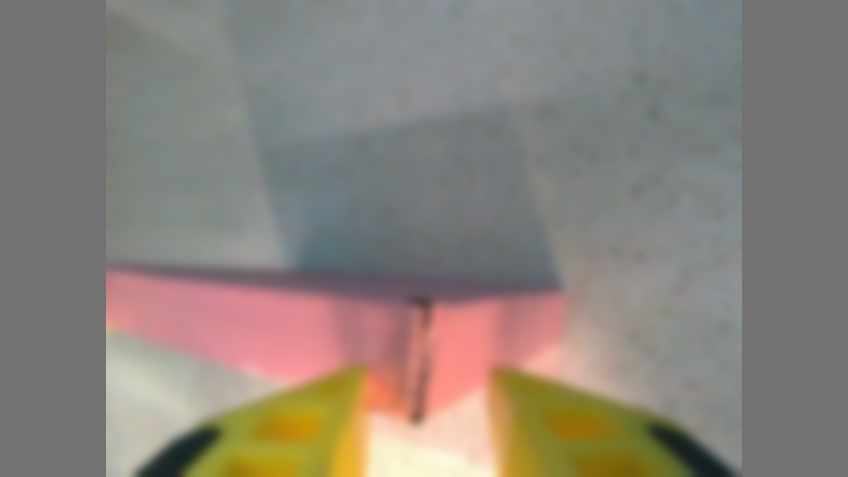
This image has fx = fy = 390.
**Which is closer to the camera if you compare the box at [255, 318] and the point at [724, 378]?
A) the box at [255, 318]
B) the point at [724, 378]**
A

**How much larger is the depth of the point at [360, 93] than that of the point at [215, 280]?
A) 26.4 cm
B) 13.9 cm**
B

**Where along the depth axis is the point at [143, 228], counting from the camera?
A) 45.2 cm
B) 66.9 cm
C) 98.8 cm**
A

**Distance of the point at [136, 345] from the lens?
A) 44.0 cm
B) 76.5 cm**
A

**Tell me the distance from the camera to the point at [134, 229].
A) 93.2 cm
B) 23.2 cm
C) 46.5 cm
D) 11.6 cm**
C

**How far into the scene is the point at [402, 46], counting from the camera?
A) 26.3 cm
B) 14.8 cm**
A

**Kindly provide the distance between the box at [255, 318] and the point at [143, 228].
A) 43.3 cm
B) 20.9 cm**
A

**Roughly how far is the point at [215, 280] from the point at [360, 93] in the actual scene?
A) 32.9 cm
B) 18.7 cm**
B

